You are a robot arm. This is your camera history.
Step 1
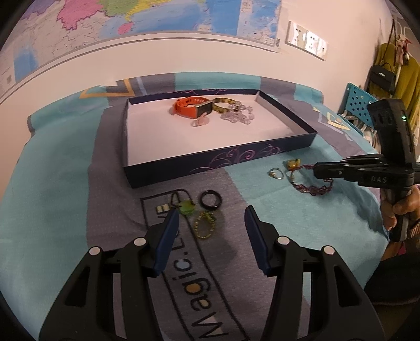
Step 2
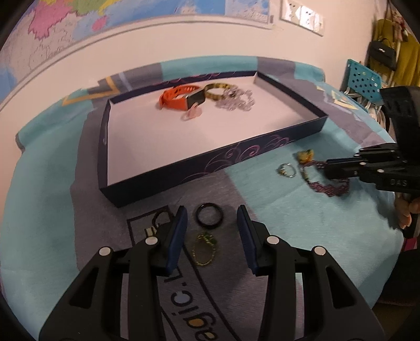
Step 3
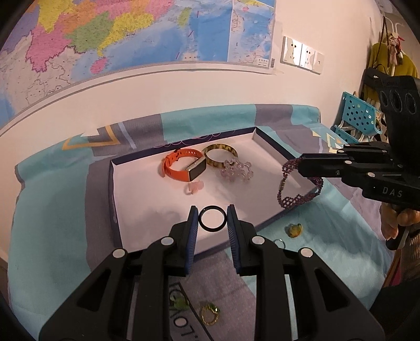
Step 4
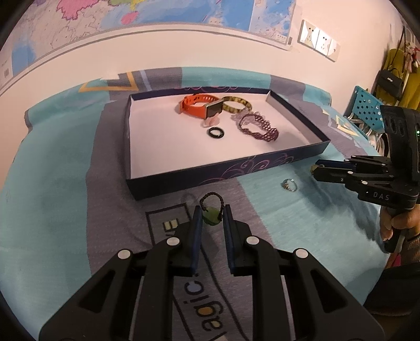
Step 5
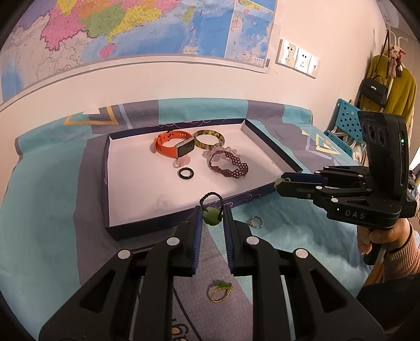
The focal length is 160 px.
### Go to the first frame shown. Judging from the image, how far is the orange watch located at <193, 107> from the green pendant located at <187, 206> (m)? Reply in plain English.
As the crow flies, the orange watch located at <193, 107> to the green pendant located at <187, 206> is 0.170 m.

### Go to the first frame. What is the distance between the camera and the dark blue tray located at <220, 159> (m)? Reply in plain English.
As far as I can tell, the dark blue tray located at <220, 159> is 0.182 m from the camera.

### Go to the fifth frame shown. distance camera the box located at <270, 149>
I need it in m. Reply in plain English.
The box located at <270, 149> sits 0.309 m from the camera.

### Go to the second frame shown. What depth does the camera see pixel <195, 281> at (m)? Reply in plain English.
The distance between the lens and pixel <195, 281> is 0.095 m.

